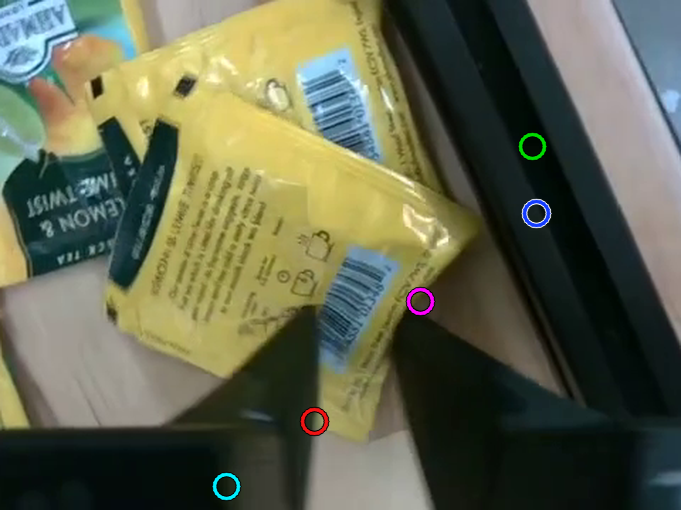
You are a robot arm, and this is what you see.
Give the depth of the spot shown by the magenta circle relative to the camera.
10.2 cm.

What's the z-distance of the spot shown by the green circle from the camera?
8.4 cm.

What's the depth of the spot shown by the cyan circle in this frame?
3.4 cm.

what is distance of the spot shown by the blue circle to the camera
8.5 cm.

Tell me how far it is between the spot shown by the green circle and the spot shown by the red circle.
7.0 cm.

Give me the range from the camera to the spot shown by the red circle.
9.8 cm.

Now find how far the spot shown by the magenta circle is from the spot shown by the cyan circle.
7.3 cm.

